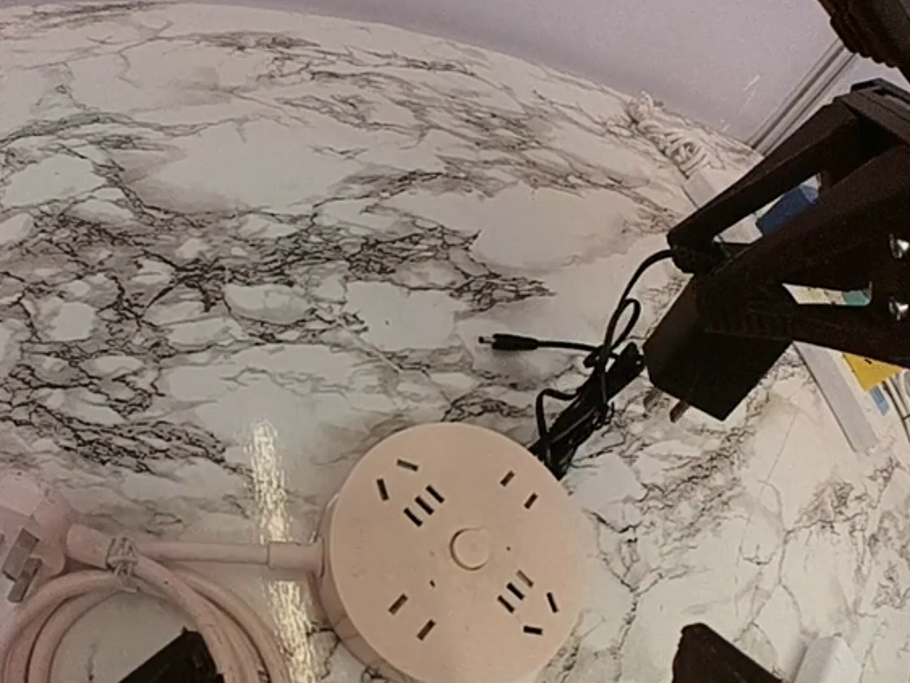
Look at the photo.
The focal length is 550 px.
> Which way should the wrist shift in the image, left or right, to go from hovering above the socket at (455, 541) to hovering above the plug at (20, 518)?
left
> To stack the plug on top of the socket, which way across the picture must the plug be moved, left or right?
right
